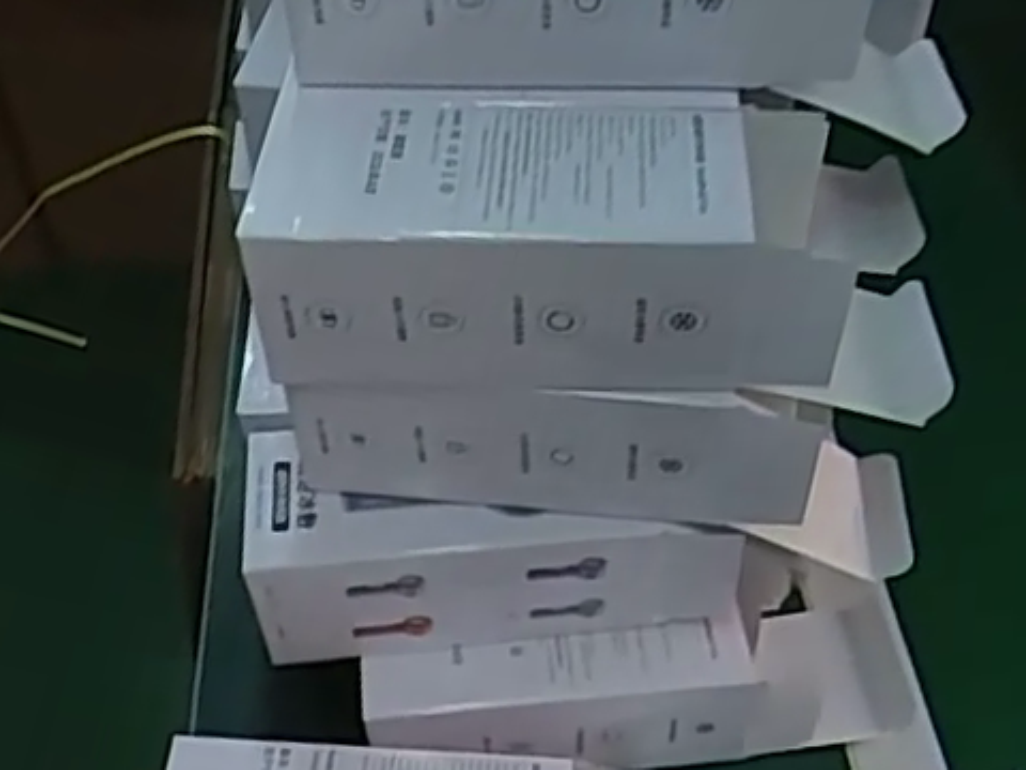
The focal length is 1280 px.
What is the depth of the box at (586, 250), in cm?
44.7
